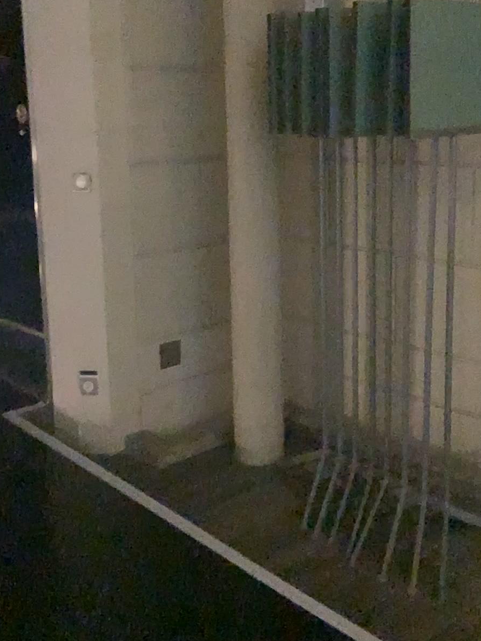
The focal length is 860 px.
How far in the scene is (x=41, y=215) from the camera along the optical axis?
3.81 metres

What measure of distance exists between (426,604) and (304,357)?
1360 millimetres

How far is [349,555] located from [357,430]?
0.83 metres

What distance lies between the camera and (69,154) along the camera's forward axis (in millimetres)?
3605

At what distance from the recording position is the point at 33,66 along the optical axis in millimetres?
3571

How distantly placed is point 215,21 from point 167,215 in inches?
34.3

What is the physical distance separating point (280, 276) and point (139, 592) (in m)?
1.64

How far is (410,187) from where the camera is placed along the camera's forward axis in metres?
3.48

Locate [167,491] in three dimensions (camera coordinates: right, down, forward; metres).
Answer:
(-0.28, 0.66, 3.41)

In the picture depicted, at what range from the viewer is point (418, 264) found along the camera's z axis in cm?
356

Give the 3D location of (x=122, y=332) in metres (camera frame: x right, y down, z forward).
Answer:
(-0.51, 0.05, 3.80)

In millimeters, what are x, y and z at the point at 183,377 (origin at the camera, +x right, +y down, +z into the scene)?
(-264, 263, 4040)

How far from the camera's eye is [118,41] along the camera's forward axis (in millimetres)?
3498

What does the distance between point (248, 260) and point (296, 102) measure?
32.7 inches

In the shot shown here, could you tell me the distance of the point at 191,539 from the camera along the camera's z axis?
292 cm

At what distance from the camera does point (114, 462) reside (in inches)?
143

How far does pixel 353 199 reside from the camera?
11.9ft
